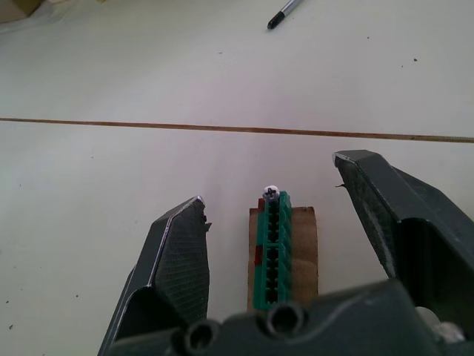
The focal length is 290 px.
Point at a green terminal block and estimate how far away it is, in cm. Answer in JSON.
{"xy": [272, 281], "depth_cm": 10.0}
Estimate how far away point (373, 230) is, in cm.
7.4
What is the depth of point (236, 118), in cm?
16.1
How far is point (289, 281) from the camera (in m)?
0.104
